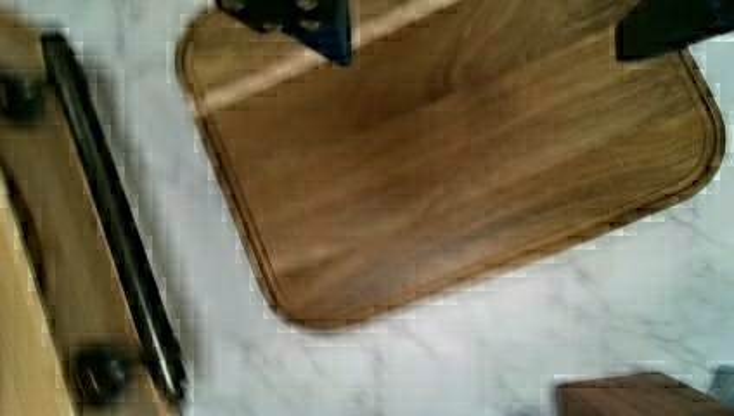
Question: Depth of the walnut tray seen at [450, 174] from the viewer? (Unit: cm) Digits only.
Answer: 43

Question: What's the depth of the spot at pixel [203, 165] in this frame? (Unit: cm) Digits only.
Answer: 46

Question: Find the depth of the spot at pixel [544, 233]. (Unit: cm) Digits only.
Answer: 42

